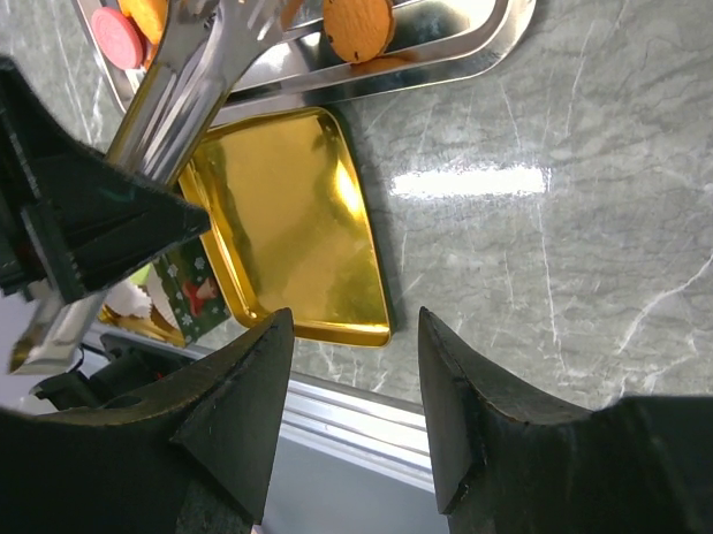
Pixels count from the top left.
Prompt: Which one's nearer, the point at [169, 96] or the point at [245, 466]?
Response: The point at [245, 466].

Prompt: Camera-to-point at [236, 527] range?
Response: About 92 mm.

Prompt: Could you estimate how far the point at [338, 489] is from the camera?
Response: About 493 mm.

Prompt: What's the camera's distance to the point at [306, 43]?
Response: About 272 mm.

